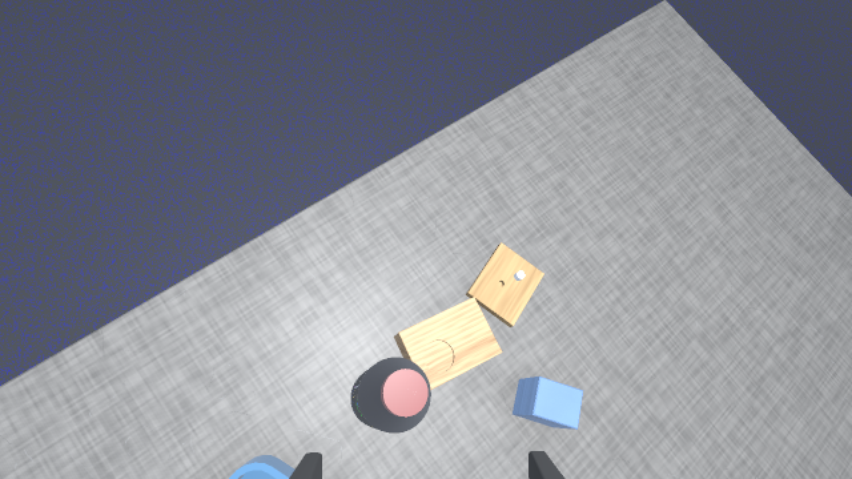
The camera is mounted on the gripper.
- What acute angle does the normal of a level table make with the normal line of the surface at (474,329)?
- approx. 0°
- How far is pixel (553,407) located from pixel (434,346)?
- approx. 118 mm
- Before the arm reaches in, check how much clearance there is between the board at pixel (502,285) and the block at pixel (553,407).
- approx. 52 mm
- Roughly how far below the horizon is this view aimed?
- approx. 67°
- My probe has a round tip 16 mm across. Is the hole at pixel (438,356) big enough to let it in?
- yes
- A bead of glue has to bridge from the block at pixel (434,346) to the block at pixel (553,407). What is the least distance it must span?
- approx. 35 mm
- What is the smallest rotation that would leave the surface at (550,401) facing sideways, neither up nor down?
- approx. 90°
